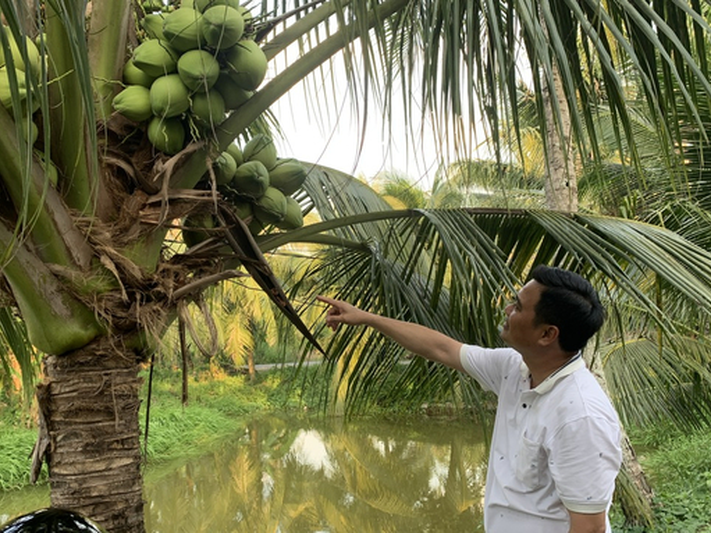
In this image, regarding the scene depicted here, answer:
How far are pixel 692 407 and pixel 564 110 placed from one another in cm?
283

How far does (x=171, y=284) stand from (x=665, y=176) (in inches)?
137

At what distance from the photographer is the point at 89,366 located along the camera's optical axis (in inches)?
66.6

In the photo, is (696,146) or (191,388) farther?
(191,388)

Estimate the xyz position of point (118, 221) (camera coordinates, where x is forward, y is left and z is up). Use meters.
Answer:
(1.71, 0.57, 0.11)

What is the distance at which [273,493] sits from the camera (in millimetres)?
9192

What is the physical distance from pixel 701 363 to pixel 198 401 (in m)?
11.5

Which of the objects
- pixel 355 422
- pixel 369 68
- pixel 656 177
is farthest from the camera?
pixel 355 422

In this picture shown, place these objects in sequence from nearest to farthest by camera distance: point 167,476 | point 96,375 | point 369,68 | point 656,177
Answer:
point 369,68 → point 96,375 → point 656,177 → point 167,476

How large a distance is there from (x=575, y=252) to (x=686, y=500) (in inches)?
197

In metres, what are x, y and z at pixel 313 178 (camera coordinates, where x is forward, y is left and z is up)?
(3.22, 0.19, 0.39)

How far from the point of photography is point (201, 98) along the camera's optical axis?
168 centimetres

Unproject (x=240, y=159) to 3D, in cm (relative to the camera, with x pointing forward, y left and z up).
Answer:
(198, 32, 30)

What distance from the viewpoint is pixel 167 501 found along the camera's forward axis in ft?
28.3

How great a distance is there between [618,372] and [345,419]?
3.79 metres

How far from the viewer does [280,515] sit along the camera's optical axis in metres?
8.15

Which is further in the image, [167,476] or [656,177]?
[167,476]

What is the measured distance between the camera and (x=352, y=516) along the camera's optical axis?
8.18 metres

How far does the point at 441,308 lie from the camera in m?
2.74

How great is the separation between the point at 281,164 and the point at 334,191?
1.11 m

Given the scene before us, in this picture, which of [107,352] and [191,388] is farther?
[191,388]

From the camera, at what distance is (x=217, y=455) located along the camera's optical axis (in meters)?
11.5

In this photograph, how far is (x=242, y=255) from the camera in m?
1.84
